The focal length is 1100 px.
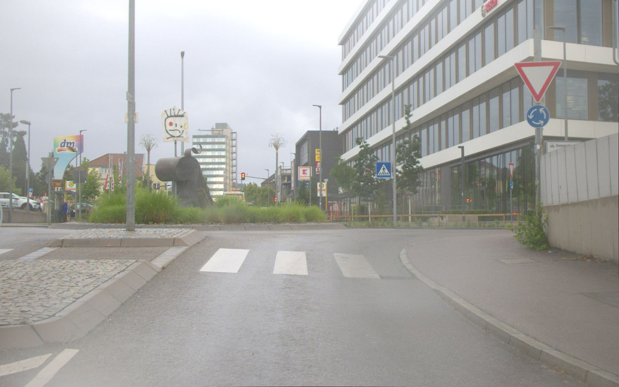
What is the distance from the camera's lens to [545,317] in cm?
1105

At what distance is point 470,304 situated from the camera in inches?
484

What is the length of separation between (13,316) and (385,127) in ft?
144

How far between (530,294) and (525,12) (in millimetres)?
3369

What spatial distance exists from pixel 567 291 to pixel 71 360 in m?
6.91

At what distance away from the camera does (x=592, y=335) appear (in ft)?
32.2

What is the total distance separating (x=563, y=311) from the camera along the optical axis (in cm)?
1162

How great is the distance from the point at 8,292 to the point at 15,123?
2.56 metres

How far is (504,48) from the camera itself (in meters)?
11.9

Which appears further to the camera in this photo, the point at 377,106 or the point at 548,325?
the point at 377,106

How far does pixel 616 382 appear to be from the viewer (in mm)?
7922

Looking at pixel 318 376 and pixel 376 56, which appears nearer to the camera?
pixel 318 376

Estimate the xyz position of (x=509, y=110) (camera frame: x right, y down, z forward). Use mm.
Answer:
(2217, -858, 12100)

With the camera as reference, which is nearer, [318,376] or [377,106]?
[318,376]

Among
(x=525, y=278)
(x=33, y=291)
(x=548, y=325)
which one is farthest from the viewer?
(x=525, y=278)

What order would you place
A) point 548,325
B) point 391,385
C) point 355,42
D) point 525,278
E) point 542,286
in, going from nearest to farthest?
point 391,385 → point 548,325 → point 542,286 → point 525,278 → point 355,42

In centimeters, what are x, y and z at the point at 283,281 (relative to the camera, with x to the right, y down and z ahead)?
(-31, 119, 1451)

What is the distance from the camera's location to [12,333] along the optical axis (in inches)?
372

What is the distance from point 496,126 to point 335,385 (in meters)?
4.83

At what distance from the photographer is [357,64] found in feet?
172

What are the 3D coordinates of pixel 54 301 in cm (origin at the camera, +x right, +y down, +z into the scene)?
(-220, 96, 963)

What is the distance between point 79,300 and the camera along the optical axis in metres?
9.64

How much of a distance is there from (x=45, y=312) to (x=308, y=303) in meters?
3.88
